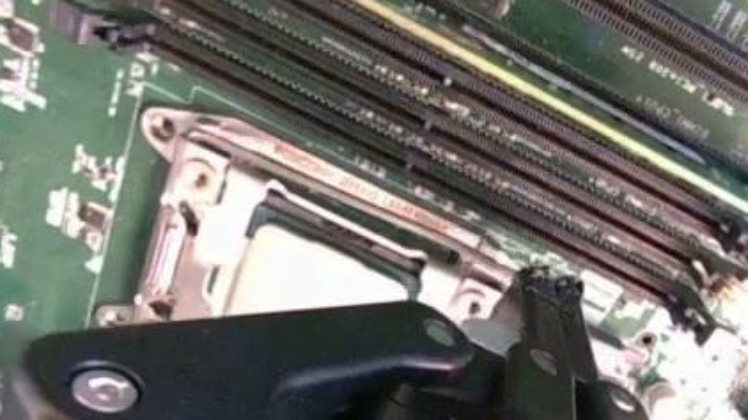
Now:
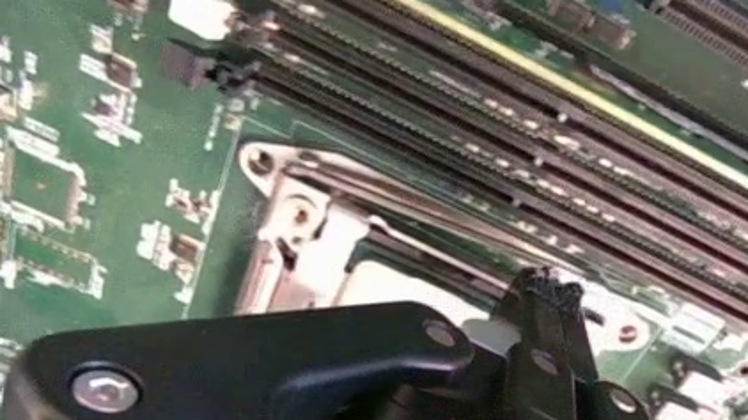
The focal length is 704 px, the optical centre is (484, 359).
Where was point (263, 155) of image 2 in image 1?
[165, 121]
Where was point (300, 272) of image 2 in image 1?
[203, 237]
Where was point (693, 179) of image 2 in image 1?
[582, 145]
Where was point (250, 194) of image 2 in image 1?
[154, 160]
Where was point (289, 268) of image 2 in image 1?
[193, 234]
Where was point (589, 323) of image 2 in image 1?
[487, 289]
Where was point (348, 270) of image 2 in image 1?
[249, 235]
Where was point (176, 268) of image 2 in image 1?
[85, 236]
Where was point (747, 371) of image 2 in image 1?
[648, 340]
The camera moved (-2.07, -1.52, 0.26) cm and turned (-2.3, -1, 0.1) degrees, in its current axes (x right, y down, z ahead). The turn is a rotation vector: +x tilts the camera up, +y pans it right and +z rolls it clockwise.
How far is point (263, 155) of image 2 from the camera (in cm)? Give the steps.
Match in image 1: (165, 121)
Lens distortion: small
Without the rotation = (165, 121) rotated by (2.3, 1, -0.1) degrees = (175, 92)
Shift in x = 175 - 263 = -88 px
Pixels from centre = 175 - 484 = -309 px
Depth = (focal length · move right - pixels from centre · move ahead) / shift = (704 · (-2.07) - (-309) · 0.26) / (-88) = (-1457.28 - (-80.34)) / (-88) = -1376.94 / (-88) = 15.6 cm
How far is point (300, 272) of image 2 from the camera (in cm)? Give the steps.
Match in image 1: (203, 237)
Lens distortion: small
Without the rotation = (203, 237) rotated by (2.3, 1, -0.1) degrees = (215, 209)
Shift in x = 215 - 300 = -85 px
Pixels from centre = 215 - 484 = -269 px
Depth = (focal length · move right - pixels from centre · move ahead) / shift = (704 · (-2.07) - (-269) · 0.26) / (-85) = (-1457.28 - (-69.94)) / (-85) = -1387.34 / (-85) = 16.3 cm
